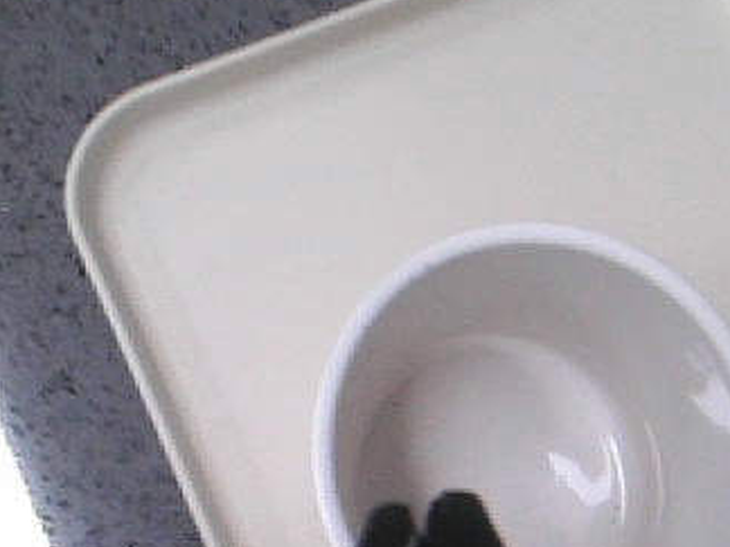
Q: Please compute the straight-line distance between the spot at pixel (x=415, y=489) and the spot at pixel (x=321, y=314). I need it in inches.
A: approx 2.2 inches
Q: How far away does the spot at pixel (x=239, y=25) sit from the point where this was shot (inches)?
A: Maybe 13.4 inches.
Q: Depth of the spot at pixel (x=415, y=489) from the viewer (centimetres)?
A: Roughly 29.3 centimetres.
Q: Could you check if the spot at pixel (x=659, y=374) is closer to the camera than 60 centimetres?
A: yes
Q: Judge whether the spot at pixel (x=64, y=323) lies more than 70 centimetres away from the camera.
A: no
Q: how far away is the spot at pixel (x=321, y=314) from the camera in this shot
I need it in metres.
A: Maybe 0.313 metres.
